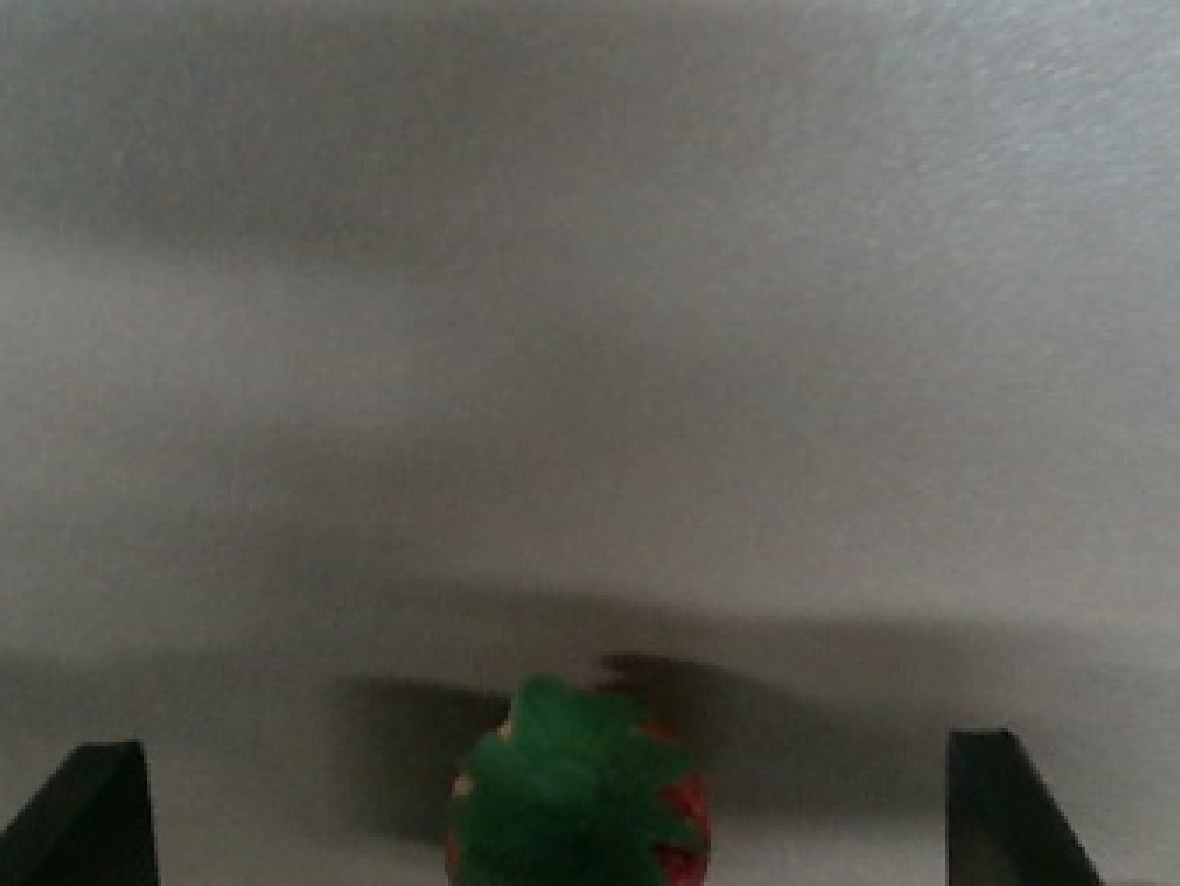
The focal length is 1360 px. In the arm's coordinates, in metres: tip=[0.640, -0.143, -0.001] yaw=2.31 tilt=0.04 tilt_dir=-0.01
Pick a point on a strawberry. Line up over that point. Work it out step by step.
Strawberry: at (579, 807)
Going straight down, the gripper lands at: (556, 796)
Offset right in the image ≈ 0.003 m
Offset up in the image ≈ 0.007 m
Image right, in the arm's axes = (cos(yaw), sin(yaw)) = (cos(2.31), sin(2.31)) = (-0.674, 0.739)
Image up, in the arm's axes = (-sin(yaw), cos(yaw)) = (-0.739, -0.674)
Move = offset right * image right + offset up * image up = 0.003 * (-0.674, 0.739) + 0.007 * (-0.739, -0.674) = (-0.007, -0.003) m
Target = tip + move = (0.640, -0.143) + (-0.007, -0.003) = (0.633, -0.146) m
Length of the move = sqrt((-0.007)^2 + (-0.003)^2) = 0.008 m
Lined up before the move (within 0.02 m)? 0.008 < 0.02, so yes
